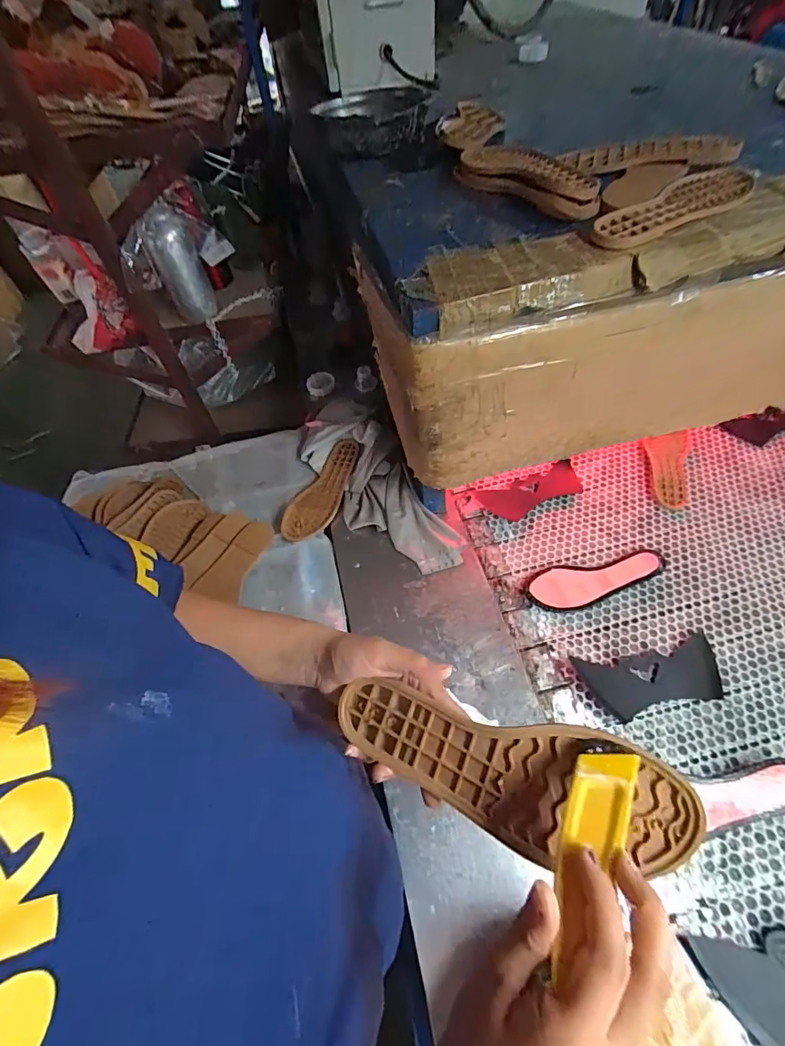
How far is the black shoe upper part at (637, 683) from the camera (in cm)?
63.7
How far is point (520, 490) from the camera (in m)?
0.848
